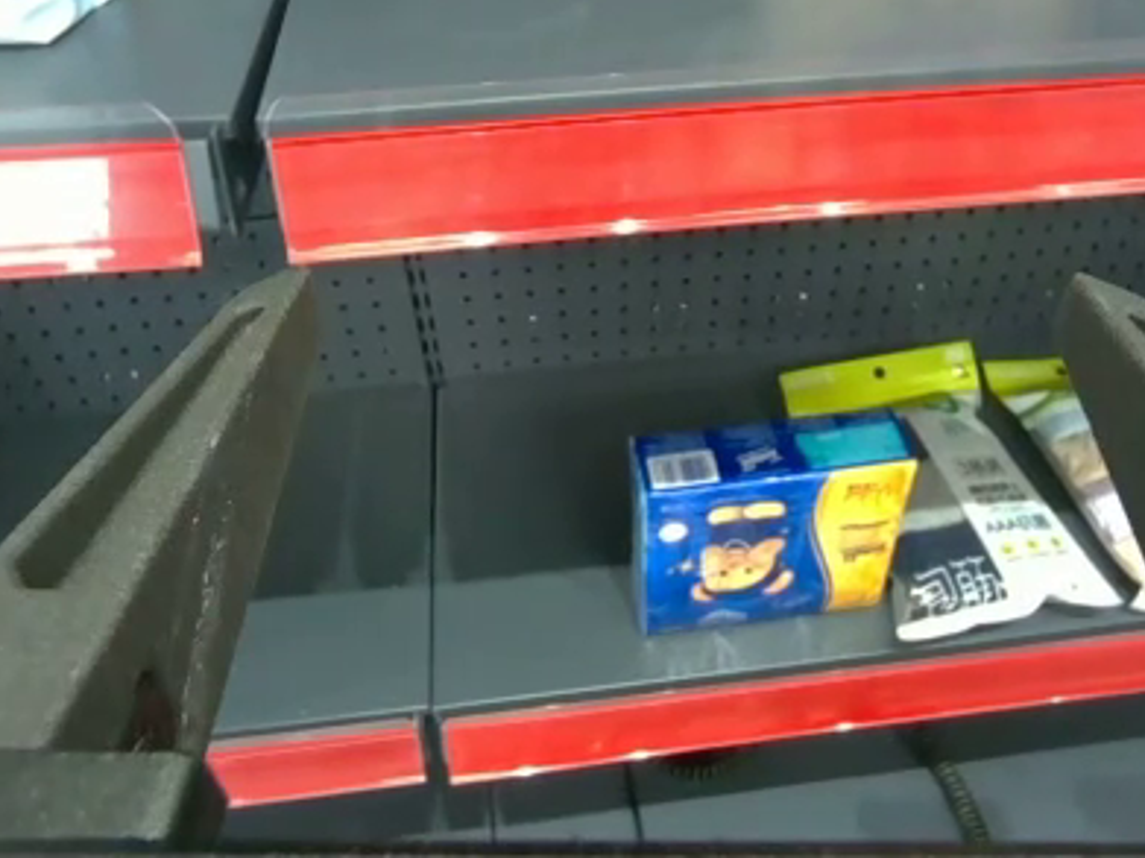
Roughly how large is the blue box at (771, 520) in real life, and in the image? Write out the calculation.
Real span ≈ 16.3 cm
Edge pixels: (636, 536), (903, 506)
Span in pixels = sqrt((903 - 636)^2 + (536 - 506)^2) = 269 px
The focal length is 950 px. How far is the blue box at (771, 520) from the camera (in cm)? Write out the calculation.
Depth = focal length * real span / span in pixels = 950 * 16.3 / 269 = 57.6 cm
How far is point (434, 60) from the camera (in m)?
0.320
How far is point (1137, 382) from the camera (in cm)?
10.9
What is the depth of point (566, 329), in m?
0.780
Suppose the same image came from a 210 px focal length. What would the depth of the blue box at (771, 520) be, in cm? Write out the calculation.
Depth = focal length * real span / span in pixels = 210 * 16.3 / 269 = 12.7 cm
